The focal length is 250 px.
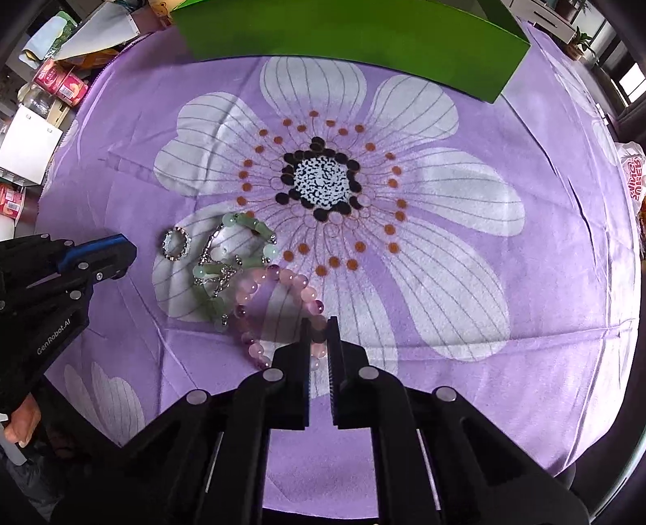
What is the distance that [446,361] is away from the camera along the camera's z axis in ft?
0.397

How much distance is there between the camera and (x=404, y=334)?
0.125 m

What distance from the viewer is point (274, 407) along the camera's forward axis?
0.065 metres

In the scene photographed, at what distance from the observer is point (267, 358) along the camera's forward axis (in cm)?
12.7

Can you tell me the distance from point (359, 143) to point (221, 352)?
0.491 ft

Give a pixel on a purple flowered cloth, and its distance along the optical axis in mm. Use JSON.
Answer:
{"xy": [446, 322], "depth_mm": 124}

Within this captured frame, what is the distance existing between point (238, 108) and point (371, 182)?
0.113 meters

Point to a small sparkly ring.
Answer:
(176, 244)

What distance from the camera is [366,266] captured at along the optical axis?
131mm

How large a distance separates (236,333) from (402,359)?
3.63 inches

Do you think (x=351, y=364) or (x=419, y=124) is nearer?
(x=351, y=364)

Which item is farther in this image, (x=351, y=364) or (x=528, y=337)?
(x=528, y=337)

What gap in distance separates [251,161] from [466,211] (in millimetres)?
135

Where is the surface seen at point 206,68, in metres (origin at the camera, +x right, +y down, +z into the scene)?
(-0.108, -0.181, 0.162)

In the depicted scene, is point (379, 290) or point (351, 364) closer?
point (351, 364)

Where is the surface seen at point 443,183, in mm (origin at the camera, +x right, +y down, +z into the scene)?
(73, -48, 134)

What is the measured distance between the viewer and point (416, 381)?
12.1 cm

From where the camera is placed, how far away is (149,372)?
0.131 m

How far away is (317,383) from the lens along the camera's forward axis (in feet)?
0.410

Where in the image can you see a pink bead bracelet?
(279,306)
